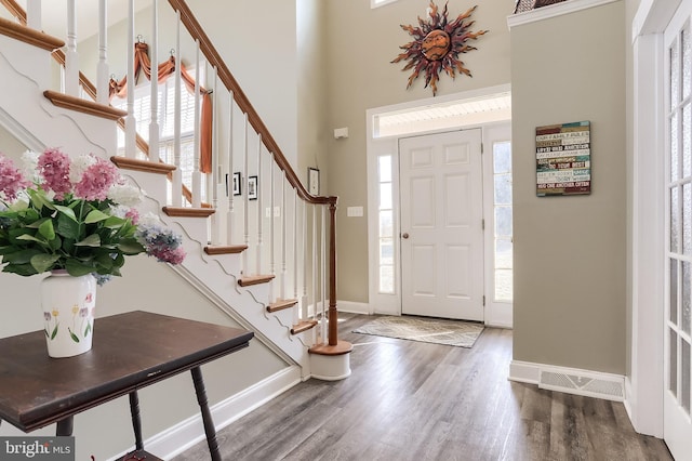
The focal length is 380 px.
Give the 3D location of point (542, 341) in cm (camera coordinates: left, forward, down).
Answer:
(-125, 241, 71)

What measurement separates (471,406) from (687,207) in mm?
1431

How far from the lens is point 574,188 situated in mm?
2303

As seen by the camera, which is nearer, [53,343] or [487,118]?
[53,343]

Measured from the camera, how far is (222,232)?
397cm

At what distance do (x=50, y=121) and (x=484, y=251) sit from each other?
3603 millimetres

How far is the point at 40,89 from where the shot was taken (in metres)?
1.25

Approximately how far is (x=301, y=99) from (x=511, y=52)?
2.40m

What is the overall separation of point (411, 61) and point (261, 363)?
3.53m

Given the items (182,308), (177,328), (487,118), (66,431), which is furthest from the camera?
(487,118)

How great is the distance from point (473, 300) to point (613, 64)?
2.43 metres

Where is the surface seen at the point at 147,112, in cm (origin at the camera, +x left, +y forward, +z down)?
(269, 512, -161)

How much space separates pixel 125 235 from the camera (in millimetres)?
970

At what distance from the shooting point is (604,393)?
2227mm

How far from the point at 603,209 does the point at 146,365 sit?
247cm

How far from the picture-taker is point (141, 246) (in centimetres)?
99

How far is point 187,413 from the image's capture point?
1.80m

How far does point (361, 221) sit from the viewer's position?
452 cm

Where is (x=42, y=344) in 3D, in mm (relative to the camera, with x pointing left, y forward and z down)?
(830, 1033, 312)

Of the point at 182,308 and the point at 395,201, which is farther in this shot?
the point at 395,201

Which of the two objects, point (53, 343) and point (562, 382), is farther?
point (562, 382)

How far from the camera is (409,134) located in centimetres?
426

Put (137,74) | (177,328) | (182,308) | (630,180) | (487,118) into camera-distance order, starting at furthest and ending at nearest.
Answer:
(137,74) → (487,118) → (630,180) → (182,308) → (177,328)
